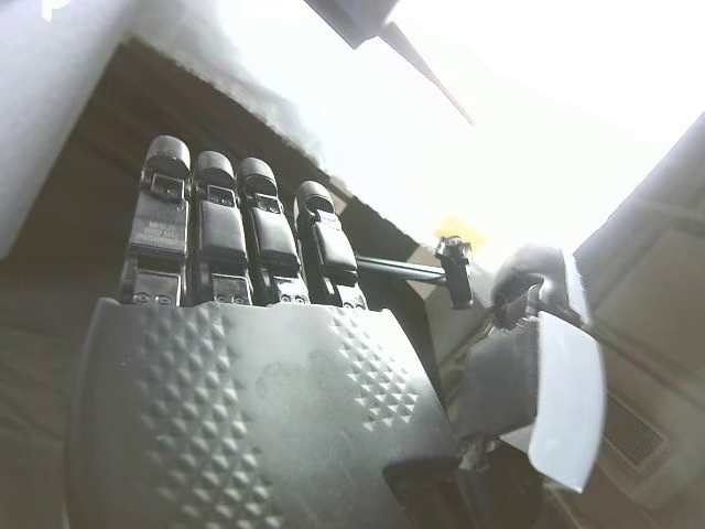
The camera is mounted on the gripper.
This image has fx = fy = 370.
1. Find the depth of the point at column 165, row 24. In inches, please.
Around 18.7 inches
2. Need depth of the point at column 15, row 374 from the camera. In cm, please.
Around 46.0 centimetres
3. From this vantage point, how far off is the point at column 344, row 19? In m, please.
Around 0.247 metres
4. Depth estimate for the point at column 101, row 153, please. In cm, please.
Around 67.5 centimetres
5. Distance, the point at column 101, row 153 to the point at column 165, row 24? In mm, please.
Around 319 millimetres
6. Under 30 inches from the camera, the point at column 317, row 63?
Yes
